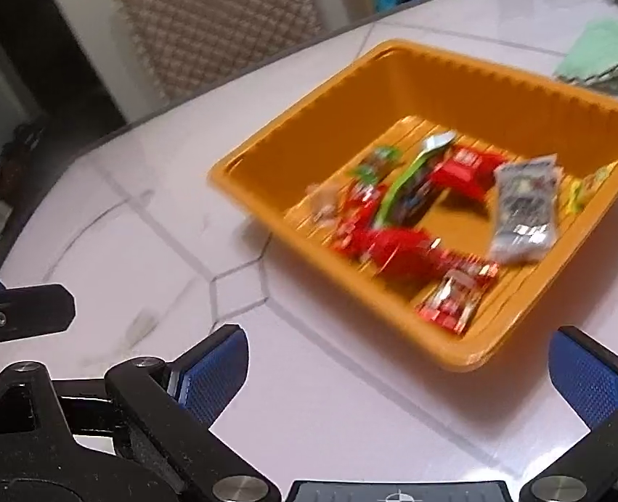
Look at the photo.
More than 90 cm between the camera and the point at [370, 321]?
No.
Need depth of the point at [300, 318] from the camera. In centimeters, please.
The camera is 38.9 cm from the point at [300, 318].
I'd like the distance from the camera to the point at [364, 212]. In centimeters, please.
It's roughly 40.1 cm from the lens.
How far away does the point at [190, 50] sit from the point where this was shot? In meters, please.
Close to 1.223 m.
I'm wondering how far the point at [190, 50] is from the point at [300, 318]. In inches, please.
I'd say 40.3 in.
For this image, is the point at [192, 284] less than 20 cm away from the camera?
No.
